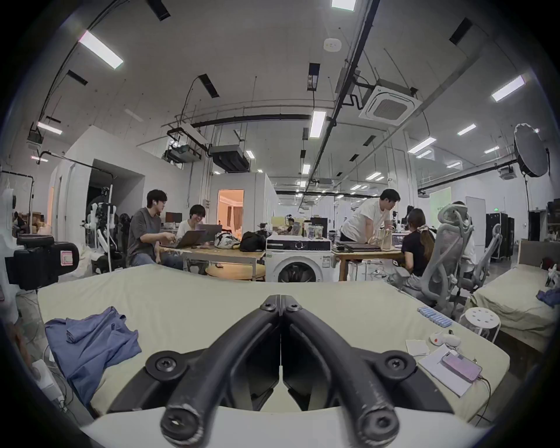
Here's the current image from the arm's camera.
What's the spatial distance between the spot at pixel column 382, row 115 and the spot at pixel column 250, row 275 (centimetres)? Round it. Roughly 374 cm.
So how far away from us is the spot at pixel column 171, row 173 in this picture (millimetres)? Maybe 4911 mm.
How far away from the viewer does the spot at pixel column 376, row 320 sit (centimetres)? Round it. 55 cm.
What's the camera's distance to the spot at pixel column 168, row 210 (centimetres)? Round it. The spot at pixel column 168, row 210 sits about 485 cm away.
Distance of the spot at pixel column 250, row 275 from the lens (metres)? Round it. Depth: 1.64 m.
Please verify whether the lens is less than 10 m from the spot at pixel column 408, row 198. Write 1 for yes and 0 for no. 1
